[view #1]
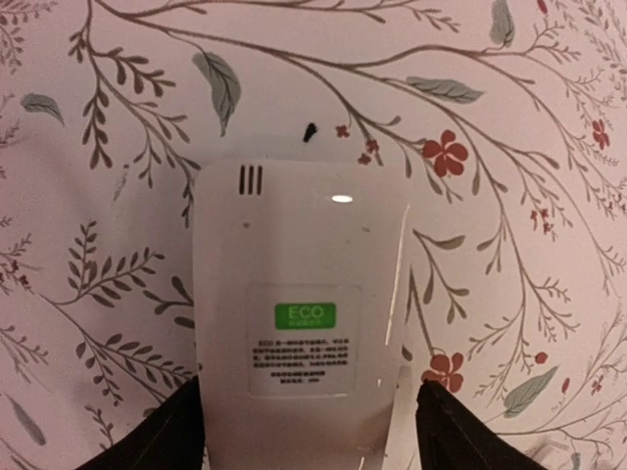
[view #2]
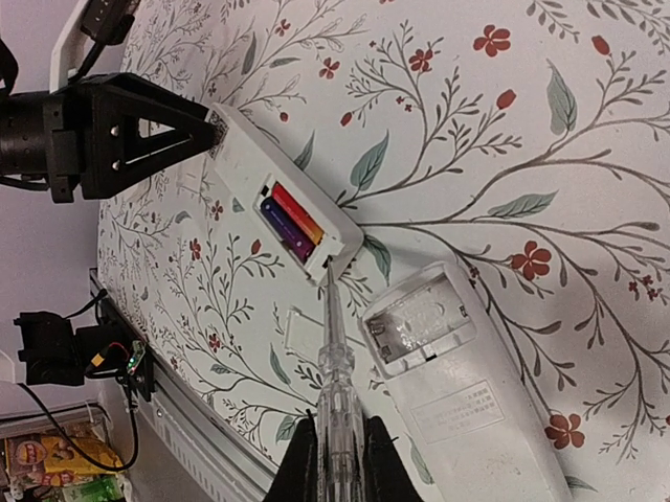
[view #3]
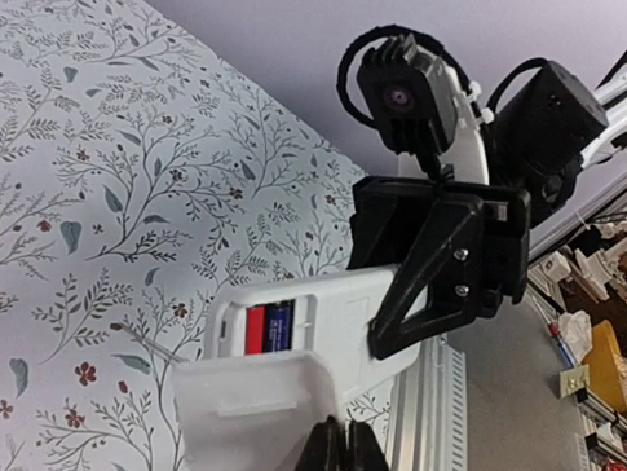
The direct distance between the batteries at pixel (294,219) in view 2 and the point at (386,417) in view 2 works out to 4 in.
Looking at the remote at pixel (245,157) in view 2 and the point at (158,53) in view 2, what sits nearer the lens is the remote at pixel (245,157) in view 2.
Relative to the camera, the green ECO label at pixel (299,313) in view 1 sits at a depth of 3 in.
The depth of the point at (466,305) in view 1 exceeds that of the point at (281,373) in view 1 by 1 in.
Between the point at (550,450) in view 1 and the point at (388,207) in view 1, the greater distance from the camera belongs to the point at (550,450) in view 1.
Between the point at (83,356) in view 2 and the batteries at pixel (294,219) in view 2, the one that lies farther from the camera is the point at (83,356) in view 2.
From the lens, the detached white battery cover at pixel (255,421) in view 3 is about 3 in away.
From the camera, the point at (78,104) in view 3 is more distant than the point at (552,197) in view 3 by 5 in.
